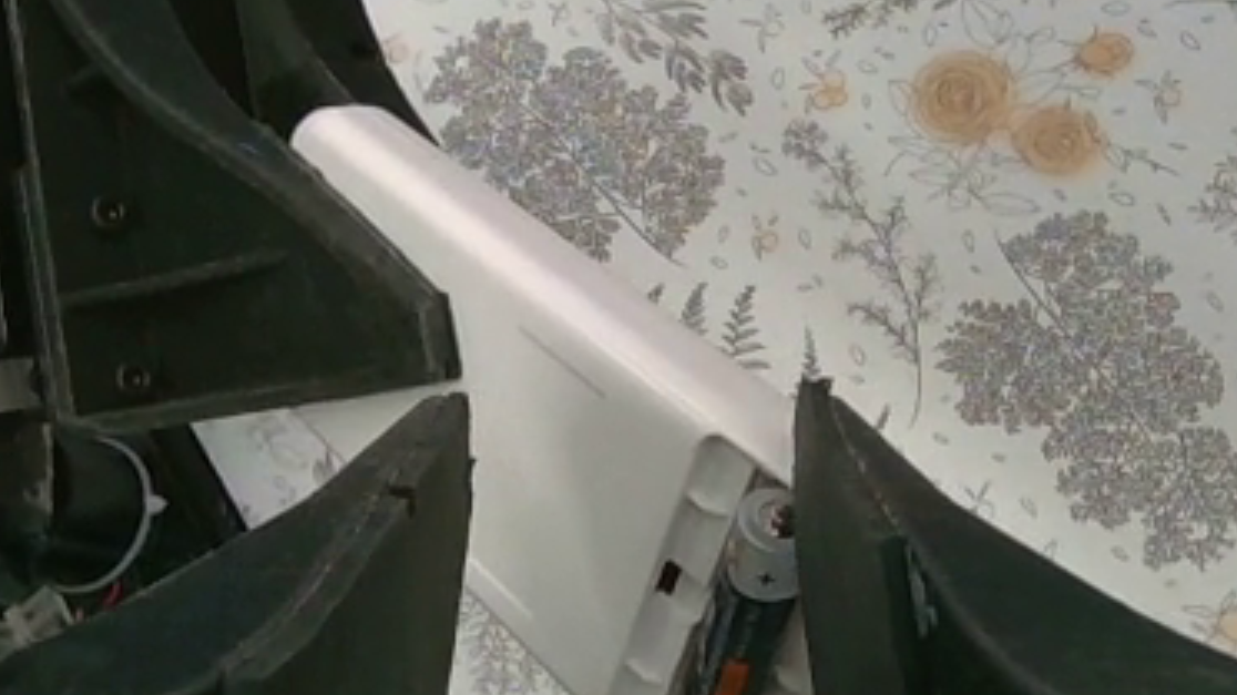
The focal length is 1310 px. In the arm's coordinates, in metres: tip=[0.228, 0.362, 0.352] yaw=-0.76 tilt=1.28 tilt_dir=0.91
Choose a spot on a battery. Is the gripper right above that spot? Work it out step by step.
Battery: at (756, 580)
Spot straight below the gripper: (671, 452)
Error right in the image ≈ 0.009 m
Error up in the image ≈ -0.015 m
Image right, in the arm's axes = (cos(yaw), sin(yaw)) = (cos(-0.76), sin(-0.76)) = (0.725, -0.689)
Image up, in the arm's axes = (-sin(yaw), cos(yaw)) = (0.689, 0.725)
Move = error right × image right + error up × image up = 0.009 × (0.725, -0.689) + (-0.015) × (0.689, 0.725) = (-0.004, -0.017) m
New position = tip + move = (0.228, 0.362) + (-0.004, -0.017) = (0.224, 0.345) m
Length of the move = √((-0.004)² + (-0.017)²) = 0.017 m
Lined up (within 0.02 m)? 0.017 < 0.02, so yes
